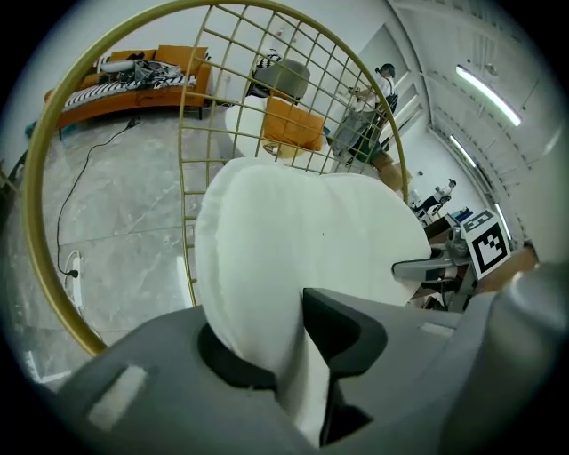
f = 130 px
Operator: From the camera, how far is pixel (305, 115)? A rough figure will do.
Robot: 93 cm
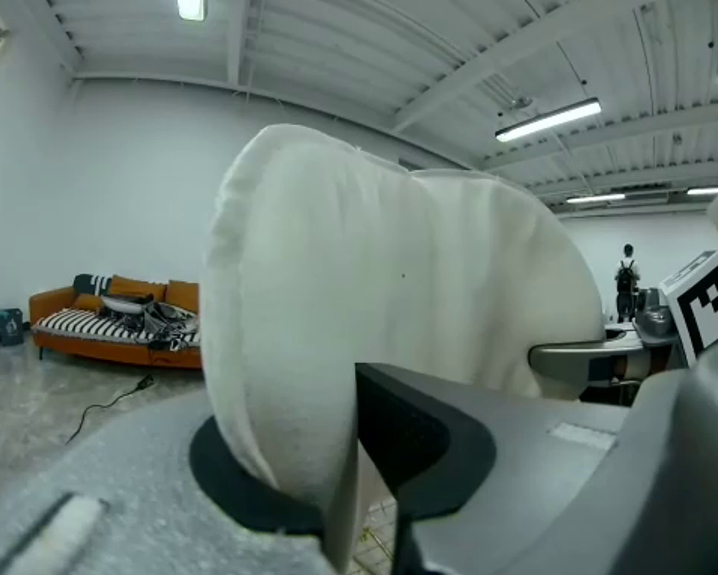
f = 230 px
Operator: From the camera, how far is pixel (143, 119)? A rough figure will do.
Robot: 121 cm
